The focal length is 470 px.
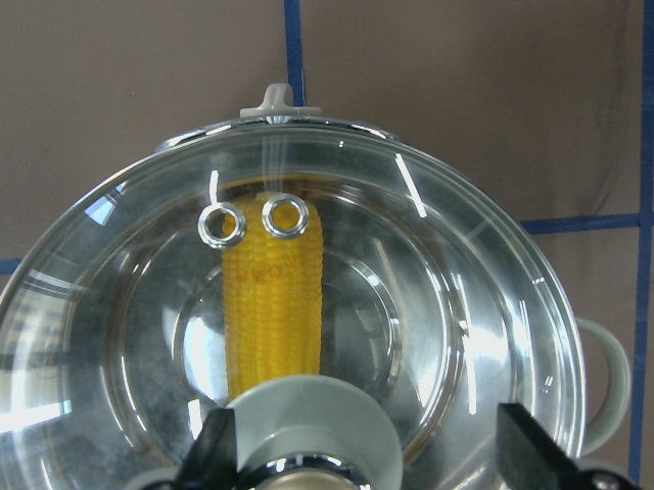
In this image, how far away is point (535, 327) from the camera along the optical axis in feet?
0.664

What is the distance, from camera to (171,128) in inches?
11.69

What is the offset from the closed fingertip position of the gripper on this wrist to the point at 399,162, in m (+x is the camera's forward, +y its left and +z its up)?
(0.025, -0.015, 0.091)

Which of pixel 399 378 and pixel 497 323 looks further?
pixel 399 378

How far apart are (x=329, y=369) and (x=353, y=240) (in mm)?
83

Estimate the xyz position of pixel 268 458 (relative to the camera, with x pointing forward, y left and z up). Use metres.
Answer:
(0.133, 0.018, -0.061)

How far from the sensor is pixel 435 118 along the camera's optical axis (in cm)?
31.1

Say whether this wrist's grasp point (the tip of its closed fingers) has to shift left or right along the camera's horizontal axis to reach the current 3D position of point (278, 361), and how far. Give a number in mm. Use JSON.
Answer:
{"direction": "left", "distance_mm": 38}

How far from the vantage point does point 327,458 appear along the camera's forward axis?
136 millimetres

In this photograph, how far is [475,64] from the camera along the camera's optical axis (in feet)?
1.014

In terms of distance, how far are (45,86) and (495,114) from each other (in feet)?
0.936

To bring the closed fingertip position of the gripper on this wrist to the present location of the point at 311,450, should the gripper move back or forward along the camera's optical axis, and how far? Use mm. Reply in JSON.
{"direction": "back", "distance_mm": 23}

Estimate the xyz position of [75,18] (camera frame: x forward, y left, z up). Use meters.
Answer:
(0.284, 0.156, 0.135)

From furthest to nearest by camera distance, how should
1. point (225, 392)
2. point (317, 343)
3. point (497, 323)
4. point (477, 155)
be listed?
1. point (477, 155)
2. point (225, 392)
3. point (317, 343)
4. point (497, 323)

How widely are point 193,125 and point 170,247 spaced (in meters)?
0.100

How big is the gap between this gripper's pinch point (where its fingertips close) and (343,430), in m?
0.011

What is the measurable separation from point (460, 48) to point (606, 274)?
18.9 centimetres

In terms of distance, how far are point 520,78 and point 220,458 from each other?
0.297m

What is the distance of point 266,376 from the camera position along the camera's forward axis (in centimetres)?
23.4

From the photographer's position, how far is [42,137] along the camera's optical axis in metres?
0.291

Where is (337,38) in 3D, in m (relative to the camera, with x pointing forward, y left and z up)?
(0.299, -0.003, 0.129)

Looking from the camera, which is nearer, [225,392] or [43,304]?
[43,304]

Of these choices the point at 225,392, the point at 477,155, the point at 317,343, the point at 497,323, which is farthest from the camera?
the point at 477,155

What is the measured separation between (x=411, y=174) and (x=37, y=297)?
0.502ft

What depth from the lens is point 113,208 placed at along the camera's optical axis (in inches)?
7.08

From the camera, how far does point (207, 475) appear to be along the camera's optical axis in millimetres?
106

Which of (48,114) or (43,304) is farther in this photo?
(48,114)
